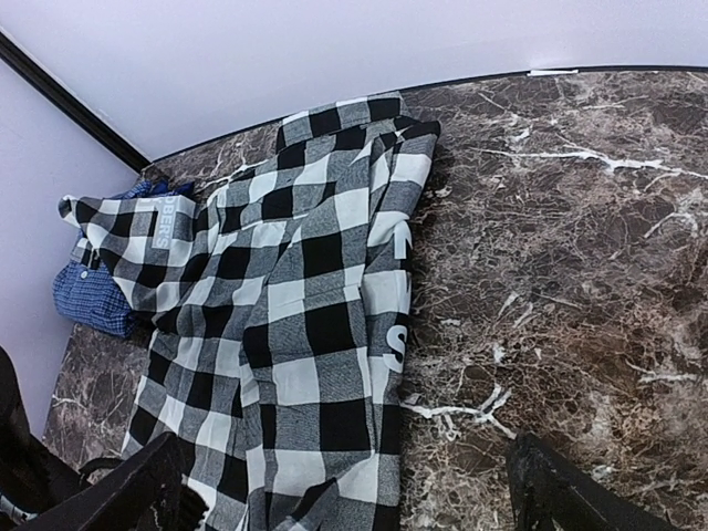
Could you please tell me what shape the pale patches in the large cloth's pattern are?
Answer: Roughly square
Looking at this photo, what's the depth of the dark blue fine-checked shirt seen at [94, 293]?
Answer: 0.467m
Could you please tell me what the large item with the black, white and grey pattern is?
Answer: It appears to be a checked piece of fabric, probably a garment such as a shirt.
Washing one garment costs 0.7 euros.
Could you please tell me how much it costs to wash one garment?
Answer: Washing one garment costs 0.7 euros.
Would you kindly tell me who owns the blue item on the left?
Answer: Sorry, the photo can't tell me that.
